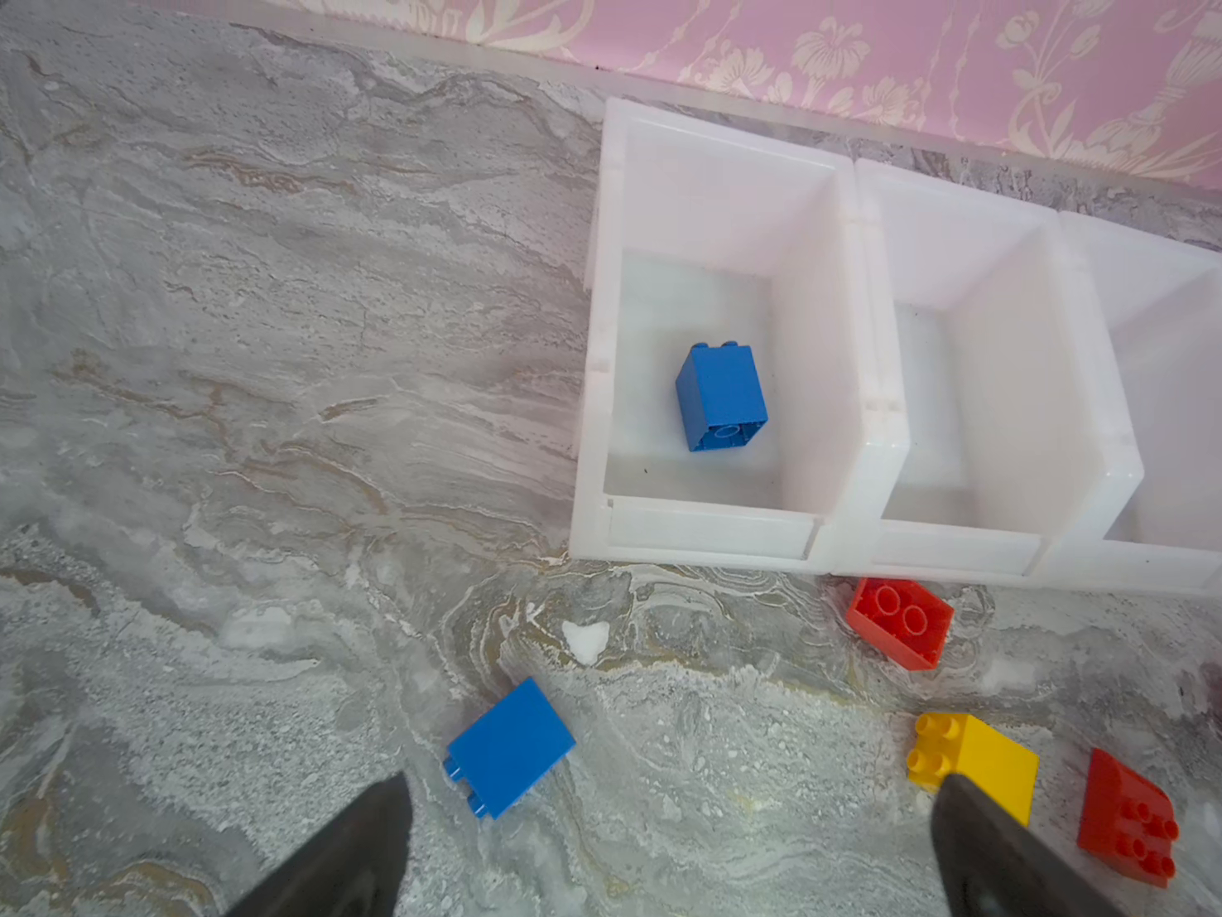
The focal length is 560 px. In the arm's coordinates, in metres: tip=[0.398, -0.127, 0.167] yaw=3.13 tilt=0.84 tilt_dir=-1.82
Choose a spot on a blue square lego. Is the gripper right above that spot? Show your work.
Blue square lego: pixel (514, 743)
Going straight down, the gripper lands at: (575, 749)
Offset right in the image ≈ -0.024 m
Offset up in the image ≈ 0.002 m
Image right, in the arm's axes = (cos(yaw), sin(yaw)) = (cos(3.13), sin(3.13)) = (-1.000, 0.012)
Image up, in the arm's axes = (-sin(yaw), cos(yaw)) = (-0.012, -1.000)
Move = offset right × image right + offset up × image up = -0.024 × (-1.000, 0.012) + 0.002 × (-0.012, -1.000) = (0.024, -0.002) m
Goal = tip + move = (0.398, -0.127) + (0.024, -0.002) = (0.422, -0.129) m
Distance to move = √(0.024² + (-0.002)²) = 0.024 m
Lined up (within 0.02 m)? 0.024 ≥ 0.02, so no
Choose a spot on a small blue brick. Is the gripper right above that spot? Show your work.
Small blue brick: pixel (718, 381)
Going straight down, the gripper lands at: (575, 749)
Offset right in the image ≈ 0.058 m
Offset up in the image ≈ 0.151 m
Image right, in the arm's axes = (cos(yaw), sin(yaw)) = (cos(3.13), sin(3.13)) = (-1.000, 0.012)
Image up, in the arm's axes = (-sin(yaw), cos(yaw)) = (-0.012, -1.000)
Move = offset right × image right + offset up × image up = 0.058 × (-1.000, 0.012) + 0.151 × (-0.012, -1.000) = (-0.060, -0.150) m
Goal = tip + move = (0.398, -0.127) + (-0.060, -0.150) = (0.338, -0.277) m
Distance to move = √((-0.060)² + (-0.150)²) = 0.162 m
Lined up (within 0.02 m)? 0.162 ≥ 0.02, so no
